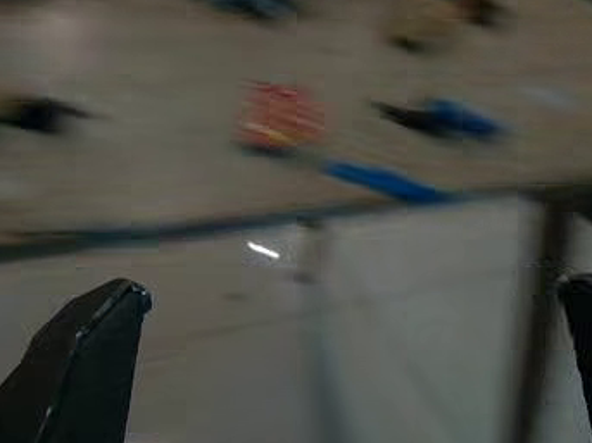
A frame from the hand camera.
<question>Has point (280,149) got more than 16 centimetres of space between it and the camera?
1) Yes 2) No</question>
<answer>1</answer>
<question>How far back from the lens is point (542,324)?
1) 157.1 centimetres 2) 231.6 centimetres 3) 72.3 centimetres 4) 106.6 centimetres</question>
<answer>3</answer>
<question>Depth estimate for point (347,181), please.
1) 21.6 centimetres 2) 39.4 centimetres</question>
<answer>2</answer>
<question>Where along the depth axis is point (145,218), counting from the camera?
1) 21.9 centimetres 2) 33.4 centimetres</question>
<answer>2</answer>
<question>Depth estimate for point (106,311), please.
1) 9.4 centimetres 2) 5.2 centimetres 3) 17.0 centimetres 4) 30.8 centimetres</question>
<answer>1</answer>
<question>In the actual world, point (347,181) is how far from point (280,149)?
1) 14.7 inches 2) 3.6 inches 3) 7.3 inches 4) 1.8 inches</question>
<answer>4</answer>
